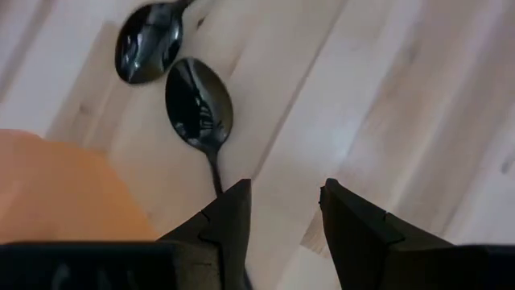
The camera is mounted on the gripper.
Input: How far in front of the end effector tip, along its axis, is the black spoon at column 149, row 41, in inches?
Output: 3 inches ahead.
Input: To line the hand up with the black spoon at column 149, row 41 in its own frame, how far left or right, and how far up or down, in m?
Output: Move 0.08 meters left and 0.06 meters up.
